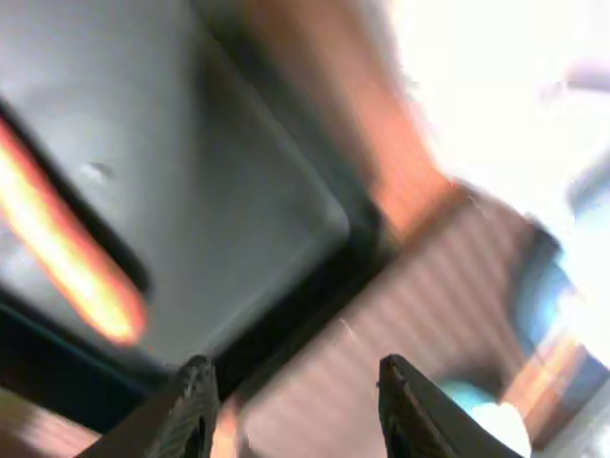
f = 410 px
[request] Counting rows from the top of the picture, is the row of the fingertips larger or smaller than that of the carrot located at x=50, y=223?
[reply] larger
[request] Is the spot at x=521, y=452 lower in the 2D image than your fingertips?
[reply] yes
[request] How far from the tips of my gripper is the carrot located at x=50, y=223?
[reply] approx. 15.2 centimetres
